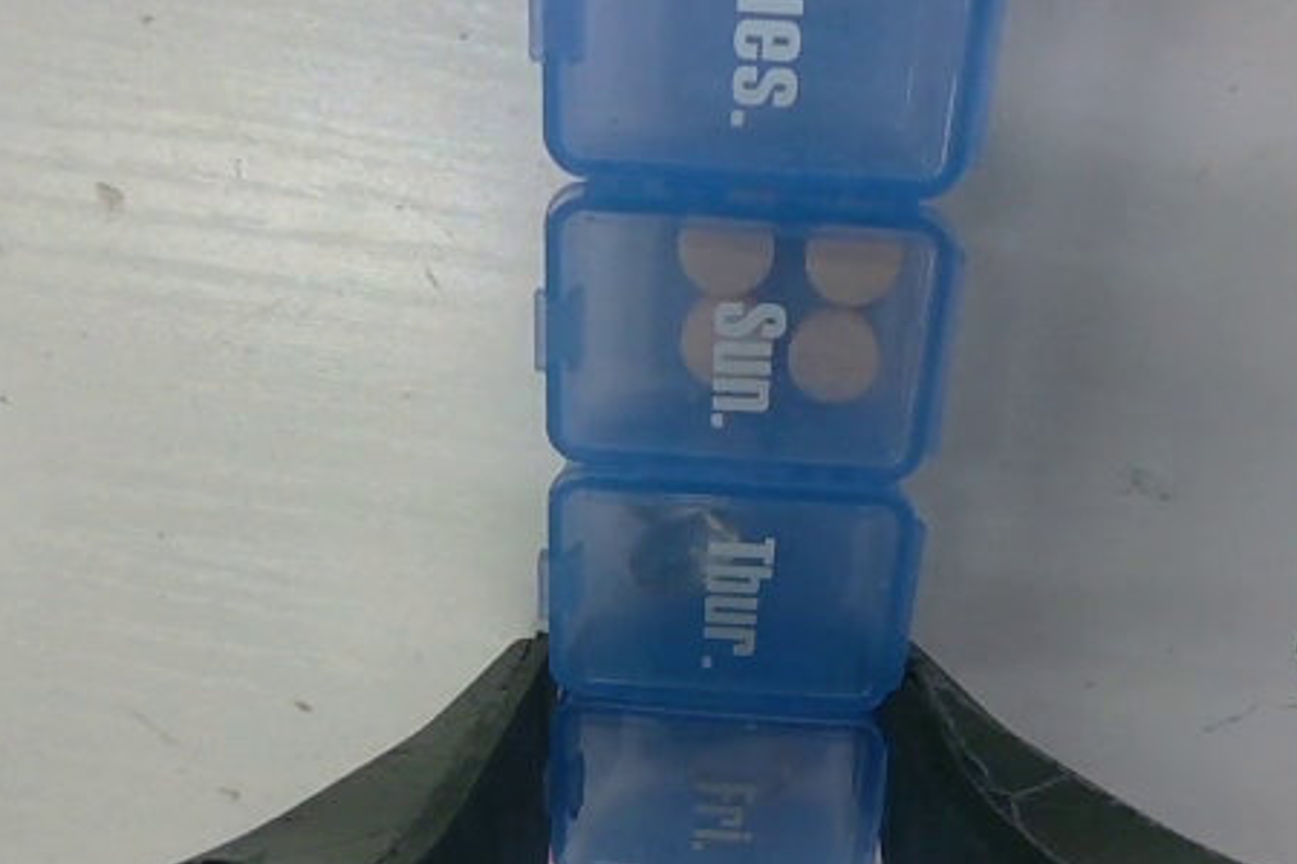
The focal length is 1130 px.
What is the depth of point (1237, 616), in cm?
14.5
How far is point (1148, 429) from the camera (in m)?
0.134
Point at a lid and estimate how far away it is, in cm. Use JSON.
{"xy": [755, 339], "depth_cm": 10.7}
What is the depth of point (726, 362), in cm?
10.8
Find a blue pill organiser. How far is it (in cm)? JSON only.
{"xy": [769, 15], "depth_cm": 9.5}
